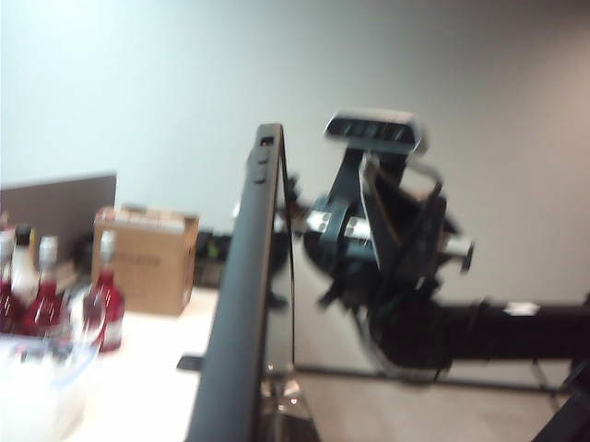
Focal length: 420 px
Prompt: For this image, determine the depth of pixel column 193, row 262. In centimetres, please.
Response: Approx. 131.2 cm

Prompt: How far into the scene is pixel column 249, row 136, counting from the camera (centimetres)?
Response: Approx. 172.5 cm

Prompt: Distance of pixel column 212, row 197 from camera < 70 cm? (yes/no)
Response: No

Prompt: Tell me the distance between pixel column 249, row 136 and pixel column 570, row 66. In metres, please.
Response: Approx. 1.353 m

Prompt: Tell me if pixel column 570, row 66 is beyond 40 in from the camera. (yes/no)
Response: Yes

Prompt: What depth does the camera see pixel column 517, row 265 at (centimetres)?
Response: Approx. 188.8 cm

